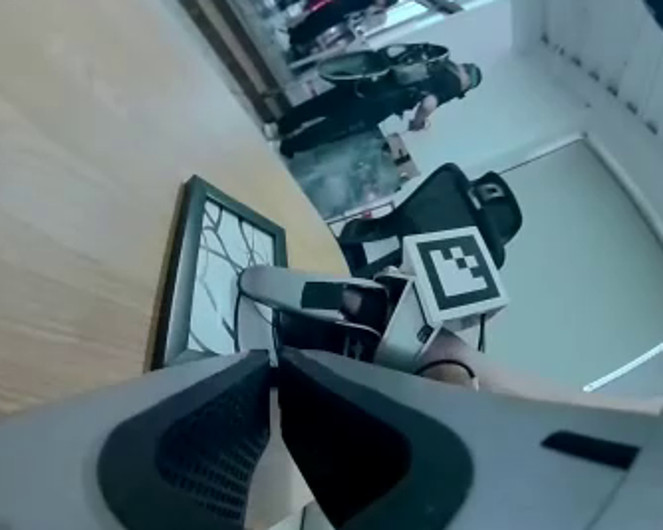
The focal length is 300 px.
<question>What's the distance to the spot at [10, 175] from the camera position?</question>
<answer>about 0.08 m</answer>
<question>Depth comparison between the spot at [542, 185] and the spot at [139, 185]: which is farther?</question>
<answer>the spot at [542, 185]</answer>
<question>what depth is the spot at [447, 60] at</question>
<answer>about 1.69 m</answer>
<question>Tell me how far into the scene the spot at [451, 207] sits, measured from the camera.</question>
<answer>about 1.21 m</answer>
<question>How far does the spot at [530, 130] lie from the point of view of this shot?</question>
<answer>about 2.25 m</answer>
